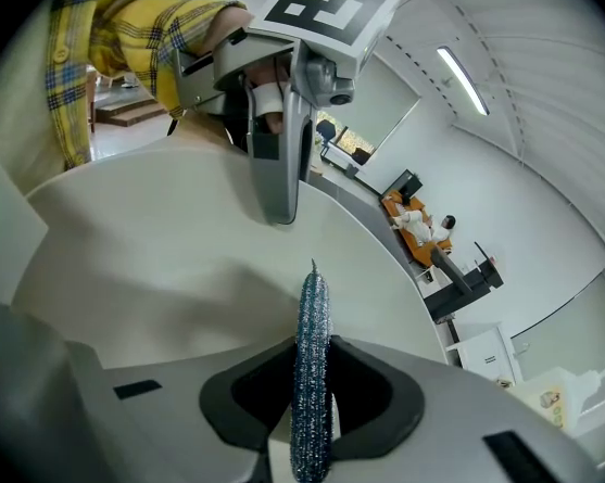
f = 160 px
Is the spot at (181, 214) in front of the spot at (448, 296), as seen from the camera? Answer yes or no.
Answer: yes
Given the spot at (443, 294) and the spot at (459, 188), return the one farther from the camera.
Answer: The spot at (459, 188), it's more distant.
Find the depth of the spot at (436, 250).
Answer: Roughly 8.5 inches.
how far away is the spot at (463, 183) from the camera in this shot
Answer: Roughly 81.0 inches from the viewpoint.
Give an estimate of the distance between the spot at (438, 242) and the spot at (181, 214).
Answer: They're about 124.1 inches apart.
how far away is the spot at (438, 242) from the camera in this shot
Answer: Looks like 87.6 inches.
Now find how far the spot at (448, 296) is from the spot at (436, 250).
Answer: 4.4 inches
